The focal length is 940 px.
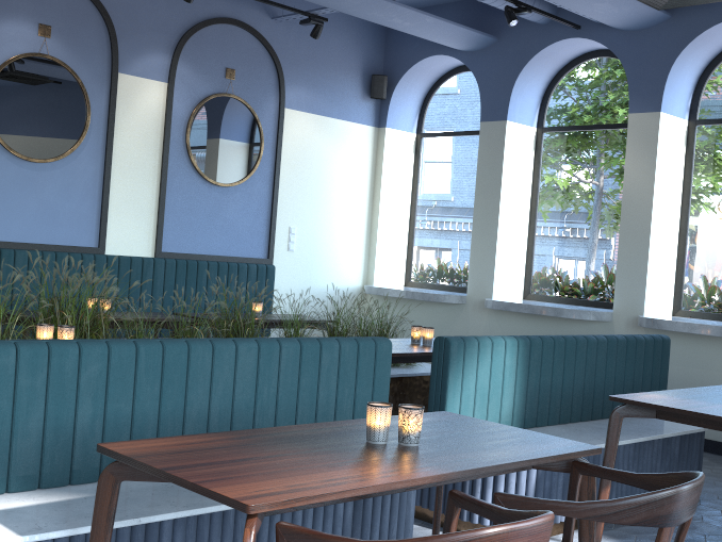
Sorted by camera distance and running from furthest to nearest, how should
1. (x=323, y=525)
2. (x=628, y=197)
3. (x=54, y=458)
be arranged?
(x=628, y=197) → (x=323, y=525) → (x=54, y=458)

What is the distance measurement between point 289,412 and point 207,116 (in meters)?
5.17

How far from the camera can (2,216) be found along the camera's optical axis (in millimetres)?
7384

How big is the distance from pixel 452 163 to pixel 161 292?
344cm

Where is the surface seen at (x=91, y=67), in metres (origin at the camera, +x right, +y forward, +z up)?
(-2.21, 7.80, 1.67)

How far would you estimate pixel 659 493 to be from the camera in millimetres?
2436

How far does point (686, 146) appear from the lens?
8.02 m

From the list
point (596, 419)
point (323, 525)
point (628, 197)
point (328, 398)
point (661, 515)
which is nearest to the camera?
point (661, 515)

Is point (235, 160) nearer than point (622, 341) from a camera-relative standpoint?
No

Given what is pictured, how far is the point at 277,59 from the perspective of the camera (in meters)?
9.06

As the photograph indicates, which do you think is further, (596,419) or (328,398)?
(596,419)

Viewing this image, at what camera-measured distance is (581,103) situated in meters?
8.82

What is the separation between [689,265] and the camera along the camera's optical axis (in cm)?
797

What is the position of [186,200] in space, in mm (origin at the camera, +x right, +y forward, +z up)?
(-1560, 8515, 631)

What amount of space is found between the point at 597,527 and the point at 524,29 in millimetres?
5552

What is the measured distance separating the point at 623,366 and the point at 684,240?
2676 mm

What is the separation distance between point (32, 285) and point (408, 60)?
4484 millimetres

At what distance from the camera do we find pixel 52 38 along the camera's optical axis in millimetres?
7559

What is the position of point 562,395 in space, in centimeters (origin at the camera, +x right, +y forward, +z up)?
(114, 531, -70)

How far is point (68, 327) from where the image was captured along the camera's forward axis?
4.52 m

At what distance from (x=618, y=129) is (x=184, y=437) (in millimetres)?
6664

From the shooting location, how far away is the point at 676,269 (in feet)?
26.4

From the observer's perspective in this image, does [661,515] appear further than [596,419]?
No
